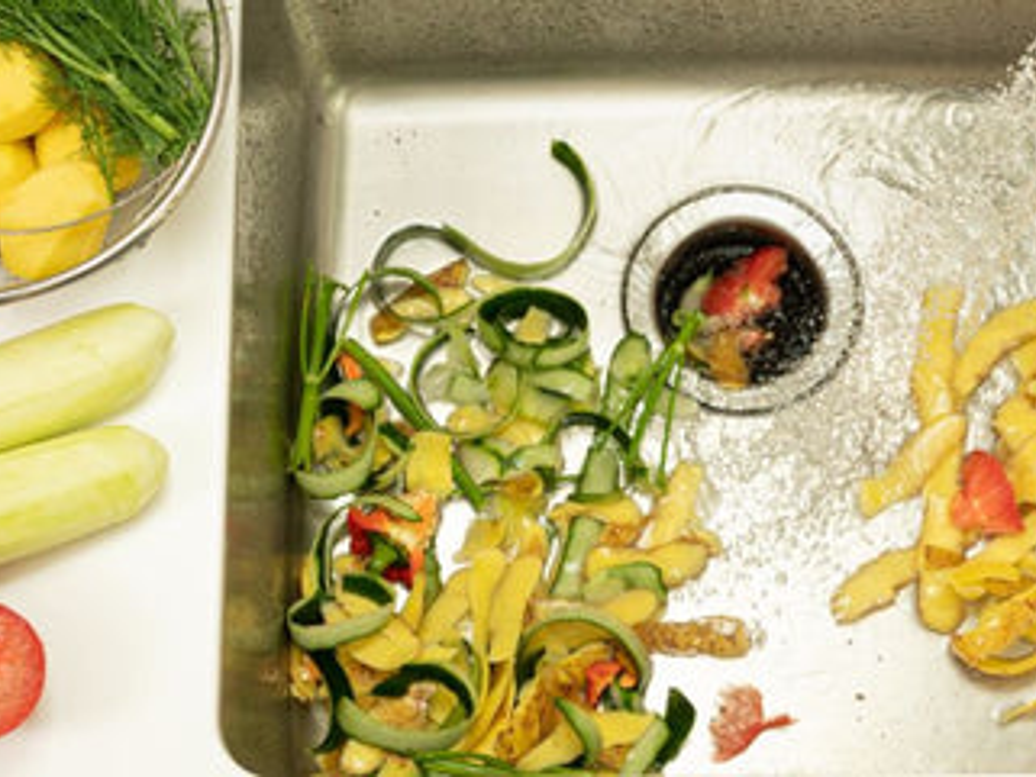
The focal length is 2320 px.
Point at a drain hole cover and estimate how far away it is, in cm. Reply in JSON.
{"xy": [769, 330], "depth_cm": 114.2}
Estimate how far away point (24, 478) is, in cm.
93.2
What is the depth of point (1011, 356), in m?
1.13
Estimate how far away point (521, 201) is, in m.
1.17
